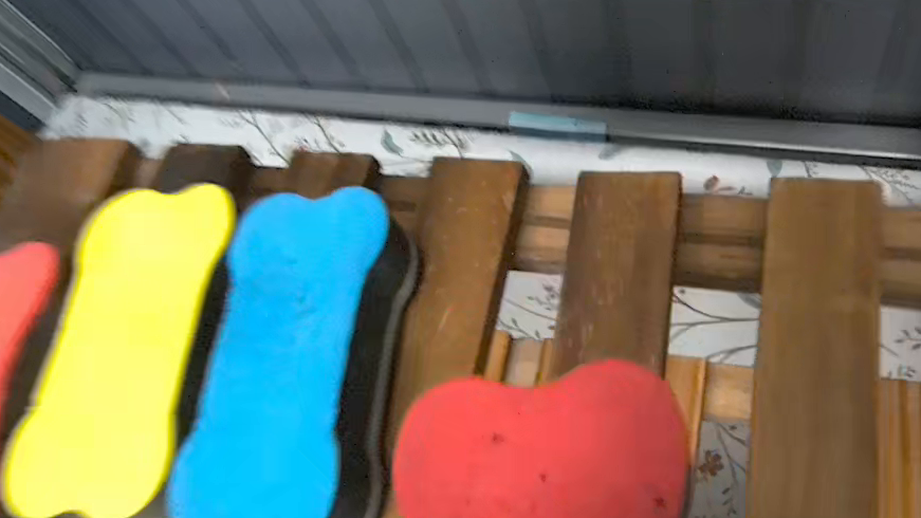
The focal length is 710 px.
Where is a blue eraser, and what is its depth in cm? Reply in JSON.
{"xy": [289, 372], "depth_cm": 14.0}
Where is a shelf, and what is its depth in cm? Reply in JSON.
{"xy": [818, 384], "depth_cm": 14.1}
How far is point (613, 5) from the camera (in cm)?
42.8
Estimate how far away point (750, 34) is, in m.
0.418
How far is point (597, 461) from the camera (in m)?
0.090
